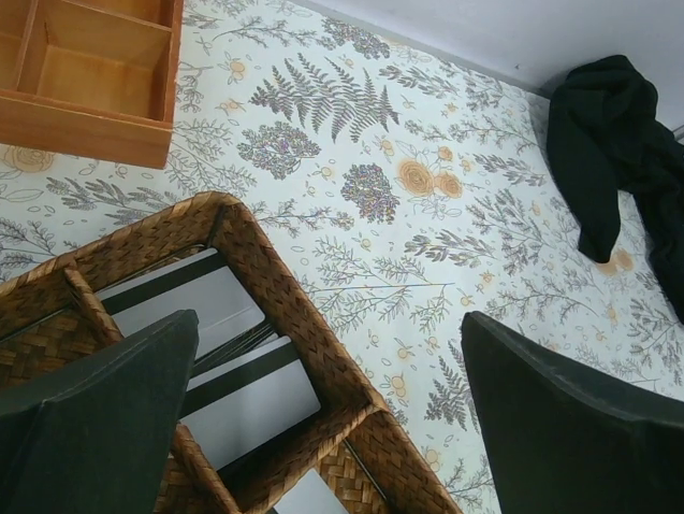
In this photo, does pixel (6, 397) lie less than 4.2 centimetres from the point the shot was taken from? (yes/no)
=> No.
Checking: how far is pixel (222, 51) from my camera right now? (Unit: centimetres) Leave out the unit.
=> 41
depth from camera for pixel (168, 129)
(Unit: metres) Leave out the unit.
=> 0.30
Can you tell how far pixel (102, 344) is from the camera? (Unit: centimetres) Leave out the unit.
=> 26
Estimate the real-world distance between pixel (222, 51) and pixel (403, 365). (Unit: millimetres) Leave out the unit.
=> 311
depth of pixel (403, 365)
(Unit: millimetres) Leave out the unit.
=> 366
